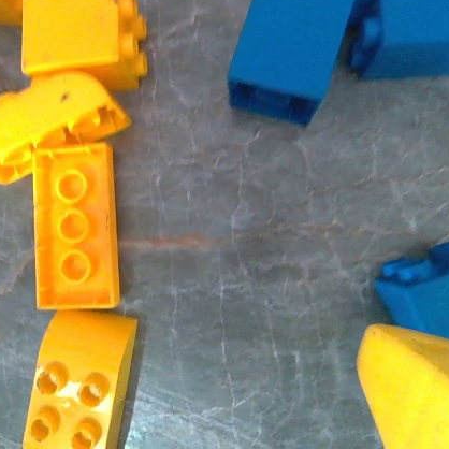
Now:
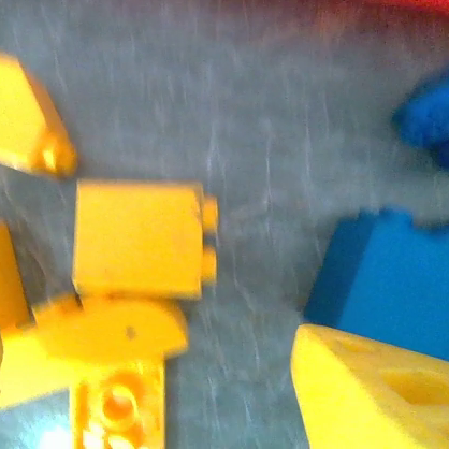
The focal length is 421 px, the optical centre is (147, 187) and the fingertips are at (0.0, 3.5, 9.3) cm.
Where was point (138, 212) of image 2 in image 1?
[67, 5]
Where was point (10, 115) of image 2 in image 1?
out of view
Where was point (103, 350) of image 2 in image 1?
[45, 113]
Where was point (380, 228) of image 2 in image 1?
out of view
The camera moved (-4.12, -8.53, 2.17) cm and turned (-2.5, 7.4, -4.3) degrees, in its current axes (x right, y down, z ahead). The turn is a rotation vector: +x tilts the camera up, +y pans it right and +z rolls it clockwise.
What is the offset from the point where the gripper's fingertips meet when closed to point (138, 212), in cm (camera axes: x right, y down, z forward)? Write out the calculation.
Same point in image 1: (67, 5)
Lens distortion: small
Corrected for the turn = (67, 5) rotated by (2.5, -7.4, 4.3) degrees = (22, -31)
Parallax in y = -31 - 212 = -243 px
Pixels from centre = -31 - 187 = -218 px
Depth = (focal length * move down - pixels from centre * move ahead) / parallax = (421 * (-8.53) - (-218) * 2.17) / (-243) = (-3591.13 - (-473.06)) / (-243) = -3118.07 / (-243) = 12.8 cm
Right of the camera = (x - centre x) * depth / focal length = (138 - 147) * 12.8 / 421 = -0.3 cm
Down from the camera = (y - centre y) * depth / focal length = (212 - 187) * 12.8 / 421 = 0.8 cm
Offset = (right, down, depth) - fingertips = (-0.3, 0.8, 12.8) - (0.0, 3.5, 9.3) = (-0.3, -2.7, 3.5) cm
Would closing now pinch that exact spot? no
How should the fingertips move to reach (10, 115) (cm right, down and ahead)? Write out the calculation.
Same point in image 1: out of view, so can't triangulate
Estimated depth ≈ 13.4 cm
Right of the camera = (x - centre x) * depth / focal length = (10 - 147) * 13.4 / 421 = -4.4 cm
Down from the camera = (y - centre y) * depth / focal length = (115 - 187) * 13.4 / 421 = -2.3 cm
Offset = (right, down, depth) - fingertips = (-4.4, -2.3, 13.4) - (0.0, 3.5, 9.3) = (-4.4, -5.8, 4.1) cm
Would closing now pinch that exact spot? no
